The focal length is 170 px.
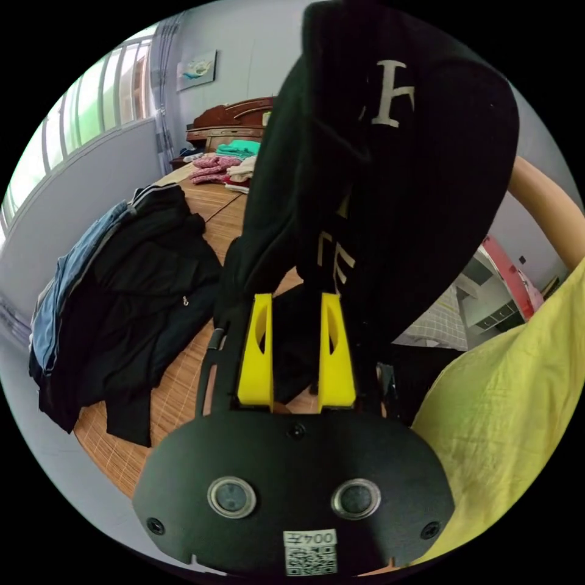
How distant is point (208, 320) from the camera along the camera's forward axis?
1.874ft

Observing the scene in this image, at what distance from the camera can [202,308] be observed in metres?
0.558

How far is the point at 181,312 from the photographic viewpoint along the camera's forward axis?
534 millimetres

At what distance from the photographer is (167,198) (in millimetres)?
660

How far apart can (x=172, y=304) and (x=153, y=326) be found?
0.108 meters

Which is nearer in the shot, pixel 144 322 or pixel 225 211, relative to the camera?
pixel 144 322

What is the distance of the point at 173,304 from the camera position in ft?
1.762

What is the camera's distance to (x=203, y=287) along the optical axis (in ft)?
1.952

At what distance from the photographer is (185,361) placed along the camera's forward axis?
483 millimetres

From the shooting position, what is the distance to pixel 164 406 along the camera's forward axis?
38.6 centimetres

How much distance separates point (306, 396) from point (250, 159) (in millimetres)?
1566

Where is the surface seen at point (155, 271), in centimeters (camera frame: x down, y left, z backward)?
(-10.0, 52.4, -51.6)

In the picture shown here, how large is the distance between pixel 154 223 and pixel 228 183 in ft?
2.358

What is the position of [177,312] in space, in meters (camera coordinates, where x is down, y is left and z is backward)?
(0.053, 0.418, -0.531)

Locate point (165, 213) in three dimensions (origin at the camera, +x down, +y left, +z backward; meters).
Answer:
(-0.390, 0.598, -0.605)

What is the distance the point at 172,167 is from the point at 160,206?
2.374m

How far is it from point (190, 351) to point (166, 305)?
19.0 centimetres

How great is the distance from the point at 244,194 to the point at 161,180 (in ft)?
3.762

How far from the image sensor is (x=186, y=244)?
648 mm

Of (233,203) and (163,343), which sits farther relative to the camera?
(233,203)
